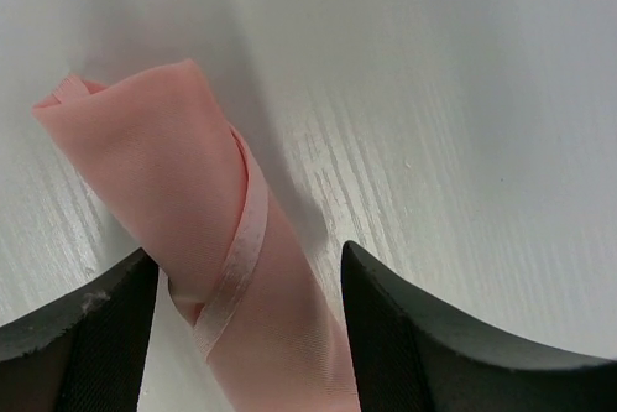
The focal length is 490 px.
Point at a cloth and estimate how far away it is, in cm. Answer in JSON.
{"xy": [151, 140], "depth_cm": 12.0}
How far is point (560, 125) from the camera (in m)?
0.156
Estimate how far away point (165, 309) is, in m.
0.158
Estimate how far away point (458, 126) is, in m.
0.153
